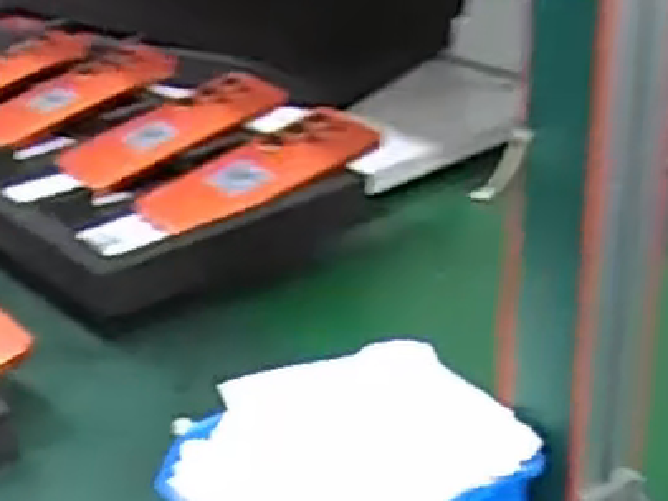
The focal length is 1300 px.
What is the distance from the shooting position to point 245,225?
0.835 metres

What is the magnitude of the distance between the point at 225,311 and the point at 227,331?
0.088 ft

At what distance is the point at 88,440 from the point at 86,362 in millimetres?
75

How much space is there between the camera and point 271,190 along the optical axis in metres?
0.856

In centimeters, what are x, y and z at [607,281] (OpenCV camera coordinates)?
(10.9, 1.3, 53.0)

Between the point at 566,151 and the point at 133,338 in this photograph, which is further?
the point at 133,338

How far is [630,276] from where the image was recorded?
53.7 cm

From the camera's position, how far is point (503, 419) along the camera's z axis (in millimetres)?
576

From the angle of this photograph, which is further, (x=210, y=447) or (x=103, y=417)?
(x=103, y=417)

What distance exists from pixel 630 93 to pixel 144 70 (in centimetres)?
63.1

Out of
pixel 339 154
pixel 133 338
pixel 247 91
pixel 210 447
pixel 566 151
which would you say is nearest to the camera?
pixel 566 151

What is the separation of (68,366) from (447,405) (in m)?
0.265

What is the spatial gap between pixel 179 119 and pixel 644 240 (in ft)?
1.651

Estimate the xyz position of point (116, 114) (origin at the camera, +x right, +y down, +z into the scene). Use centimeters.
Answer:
(-16.8, -10.5, 99.9)

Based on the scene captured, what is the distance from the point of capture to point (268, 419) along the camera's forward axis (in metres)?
0.593

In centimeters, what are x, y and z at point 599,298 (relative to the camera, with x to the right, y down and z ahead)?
(10.6, 1.9, 53.0)

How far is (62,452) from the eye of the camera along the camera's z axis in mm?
685

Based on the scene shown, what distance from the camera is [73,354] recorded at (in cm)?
76.1

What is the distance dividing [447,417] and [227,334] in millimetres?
259

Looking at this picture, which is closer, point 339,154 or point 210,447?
point 210,447

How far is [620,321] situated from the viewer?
0.546 m

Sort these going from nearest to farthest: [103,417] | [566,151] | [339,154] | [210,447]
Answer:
[566,151] < [210,447] < [103,417] < [339,154]

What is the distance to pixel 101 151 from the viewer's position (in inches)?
37.32
